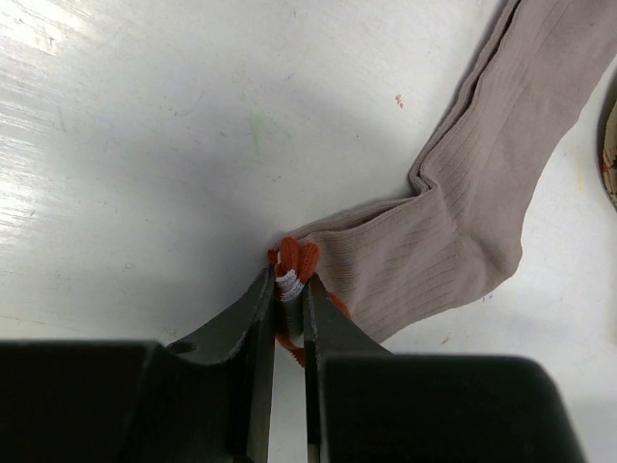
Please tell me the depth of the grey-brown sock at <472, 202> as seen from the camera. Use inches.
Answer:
7.8 in
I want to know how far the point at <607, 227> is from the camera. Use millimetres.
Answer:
281 mm
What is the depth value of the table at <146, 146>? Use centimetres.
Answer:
12.1 cm
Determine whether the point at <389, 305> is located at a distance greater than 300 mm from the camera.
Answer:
no
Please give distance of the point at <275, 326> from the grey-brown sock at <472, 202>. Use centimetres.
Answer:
12.6 cm
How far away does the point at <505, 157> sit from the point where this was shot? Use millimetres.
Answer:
200 mm
